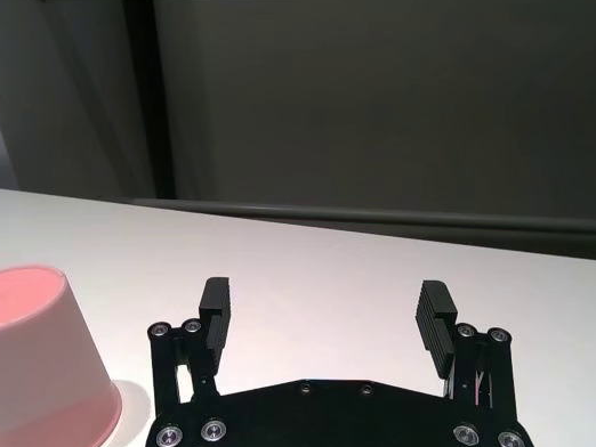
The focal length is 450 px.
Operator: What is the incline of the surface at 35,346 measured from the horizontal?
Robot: ~84 deg
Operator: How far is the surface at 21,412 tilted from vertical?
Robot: ~3 deg
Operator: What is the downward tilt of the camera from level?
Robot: ~27 deg
